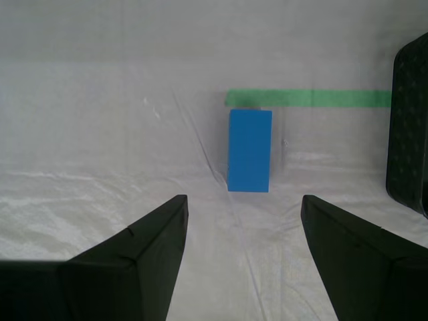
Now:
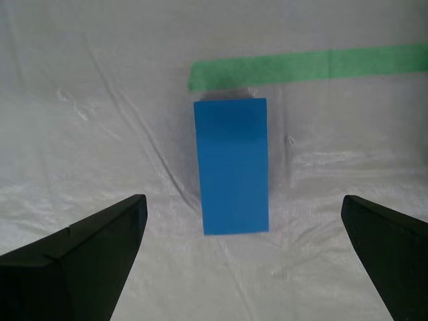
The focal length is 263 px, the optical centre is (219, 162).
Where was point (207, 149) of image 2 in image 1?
[236, 138]
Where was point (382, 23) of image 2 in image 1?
[344, 76]
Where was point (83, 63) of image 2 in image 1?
[163, 83]
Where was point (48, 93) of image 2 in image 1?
[138, 100]
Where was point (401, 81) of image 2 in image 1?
[357, 111]
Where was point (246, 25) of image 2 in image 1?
[263, 71]
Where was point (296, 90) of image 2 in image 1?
[291, 111]
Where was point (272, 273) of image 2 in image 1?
[268, 235]
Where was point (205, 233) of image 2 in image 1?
[229, 190]
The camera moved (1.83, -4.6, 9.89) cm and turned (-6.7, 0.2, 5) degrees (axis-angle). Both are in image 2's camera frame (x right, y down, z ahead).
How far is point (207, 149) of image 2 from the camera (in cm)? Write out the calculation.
Same point in image 1: (236, 138)
Lens distortion: small
Without the rotation = (236, 138) rotated by (6.7, -0.2, -5) degrees = (232, 105)
Parallax in y = 105 − 149 = -44 px
Pixels from centre = 105 − 162 = -57 px
Depth = (focal length × move down − pixels from centre × move ahead) / parallax = (263 × (-4.6) − (-57) × 9.89) / (-44) = (-1209.8 − (-563.73)) / (-44) = -646.07 / (-44) = 14.7 cm
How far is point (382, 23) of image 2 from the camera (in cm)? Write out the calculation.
Same point in image 1: (344, 76)
Lens distortion: small
Without the rotation = (344, 76) rotated by (6.7, -0.2, -5) degrees = (339, 29)
Parallax in x = 339 − 382 = -43 px
Pixels from centre = 339 − 219 = 120 px
Depth = (focal length × move right − pixels from centre × move ahead) / parallax = (263 × 1.83 − 120 × 9.89) / (-43) = (481.29 − 1186.8) / (-43) = -705.51 / (-43) = 16.4 cm
